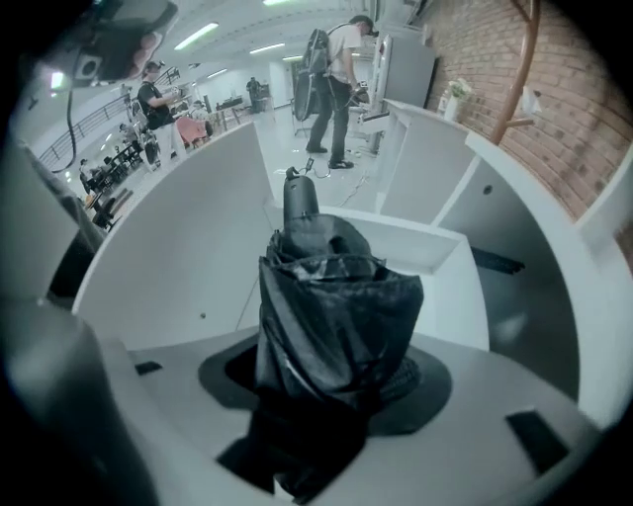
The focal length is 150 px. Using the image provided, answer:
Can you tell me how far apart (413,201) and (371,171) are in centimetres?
95.3

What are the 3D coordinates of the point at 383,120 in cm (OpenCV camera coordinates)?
(55.7, -118.2, 100.5)

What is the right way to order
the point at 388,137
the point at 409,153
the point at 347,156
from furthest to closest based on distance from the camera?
the point at 347,156, the point at 388,137, the point at 409,153

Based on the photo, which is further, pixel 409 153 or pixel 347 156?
pixel 347 156

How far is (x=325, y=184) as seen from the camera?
1.354 meters

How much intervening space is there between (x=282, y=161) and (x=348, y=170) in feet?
2.764

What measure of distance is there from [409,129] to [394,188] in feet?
1.020

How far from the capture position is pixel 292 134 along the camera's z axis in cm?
225.4

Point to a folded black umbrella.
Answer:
[331,297]

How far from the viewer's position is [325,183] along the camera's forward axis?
1359 millimetres

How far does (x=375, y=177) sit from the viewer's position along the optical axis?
141.7cm

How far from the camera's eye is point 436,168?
559mm

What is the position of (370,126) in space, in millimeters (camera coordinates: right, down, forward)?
(457, -1155, 1089)

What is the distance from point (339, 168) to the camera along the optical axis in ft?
4.859

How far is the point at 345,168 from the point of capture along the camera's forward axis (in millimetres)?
1484

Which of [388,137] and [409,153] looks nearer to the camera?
[409,153]

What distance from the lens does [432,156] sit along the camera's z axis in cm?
52.3

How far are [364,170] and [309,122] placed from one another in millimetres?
2072
